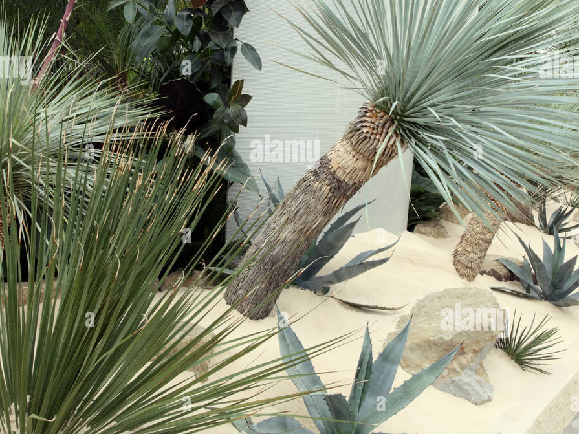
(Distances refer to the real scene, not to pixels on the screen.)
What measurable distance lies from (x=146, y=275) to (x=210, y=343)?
272 mm

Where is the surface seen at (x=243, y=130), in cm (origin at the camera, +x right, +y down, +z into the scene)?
(-28, -53, 365)

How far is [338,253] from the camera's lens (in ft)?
12.8

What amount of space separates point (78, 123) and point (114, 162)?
2.92ft

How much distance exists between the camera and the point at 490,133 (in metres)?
2.62

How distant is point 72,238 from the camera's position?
156 cm

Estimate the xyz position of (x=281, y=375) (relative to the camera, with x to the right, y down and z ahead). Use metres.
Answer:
(-0.03, 0.66, 2.55)

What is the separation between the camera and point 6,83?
2482mm

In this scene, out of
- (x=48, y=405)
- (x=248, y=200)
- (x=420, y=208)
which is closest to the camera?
(x=48, y=405)

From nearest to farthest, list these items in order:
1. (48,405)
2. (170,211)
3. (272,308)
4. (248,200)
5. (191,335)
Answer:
(48,405) < (170,211) < (191,335) < (272,308) < (248,200)

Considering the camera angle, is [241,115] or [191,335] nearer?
[191,335]

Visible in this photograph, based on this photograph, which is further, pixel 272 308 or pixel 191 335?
pixel 272 308

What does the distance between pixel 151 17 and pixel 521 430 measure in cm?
277

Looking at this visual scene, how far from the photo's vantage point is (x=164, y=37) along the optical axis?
10.8 feet

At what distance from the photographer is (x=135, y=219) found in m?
1.55

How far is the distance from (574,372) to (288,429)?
1901mm

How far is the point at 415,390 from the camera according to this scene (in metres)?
2.22

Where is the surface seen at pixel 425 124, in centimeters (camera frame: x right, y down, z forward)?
(63, -43, 276)

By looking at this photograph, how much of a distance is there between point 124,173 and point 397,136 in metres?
1.56

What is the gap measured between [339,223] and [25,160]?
1911 mm

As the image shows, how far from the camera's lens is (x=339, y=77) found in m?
4.10

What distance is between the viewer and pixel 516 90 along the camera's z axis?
277 centimetres

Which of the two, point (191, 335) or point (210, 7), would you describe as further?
point (210, 7)
